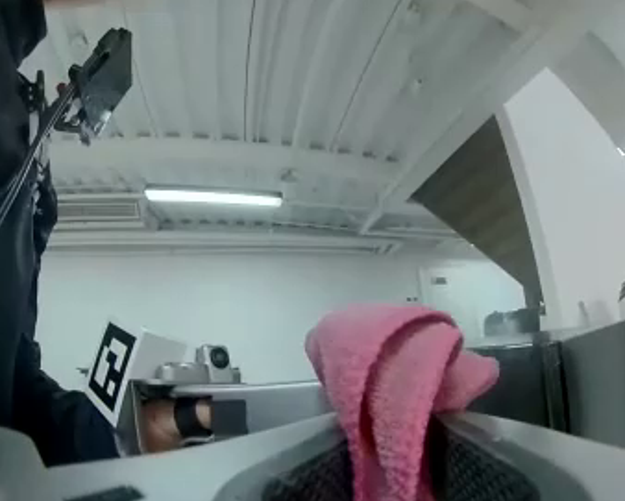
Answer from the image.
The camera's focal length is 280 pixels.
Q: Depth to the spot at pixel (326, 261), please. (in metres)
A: 3.90 metres
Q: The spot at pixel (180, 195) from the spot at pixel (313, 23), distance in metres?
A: 1.68 metres
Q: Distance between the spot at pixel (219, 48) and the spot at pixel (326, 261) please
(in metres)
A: 2.81 metres
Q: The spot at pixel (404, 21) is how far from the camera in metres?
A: 1.33 metres
